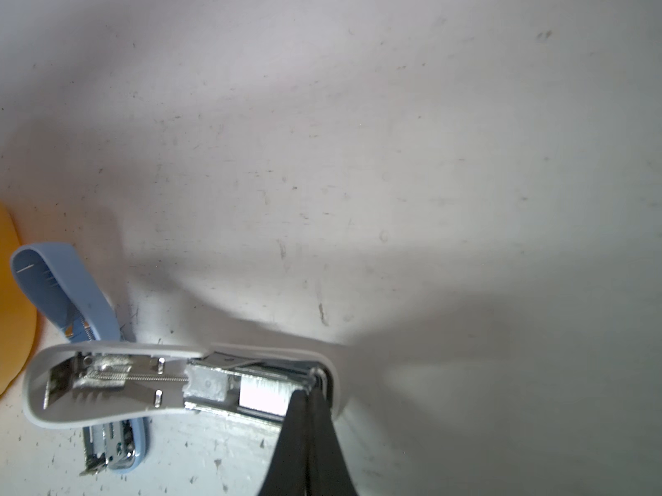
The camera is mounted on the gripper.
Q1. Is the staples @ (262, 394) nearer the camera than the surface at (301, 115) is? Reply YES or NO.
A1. YES

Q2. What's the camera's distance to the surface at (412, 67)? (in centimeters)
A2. 11.3 cm

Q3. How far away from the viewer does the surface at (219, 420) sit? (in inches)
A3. 4.9 in

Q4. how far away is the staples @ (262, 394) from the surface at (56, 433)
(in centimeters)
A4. 15.6 cm

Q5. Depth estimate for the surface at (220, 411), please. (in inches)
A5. 4.3 in

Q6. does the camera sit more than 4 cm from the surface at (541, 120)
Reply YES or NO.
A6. YES

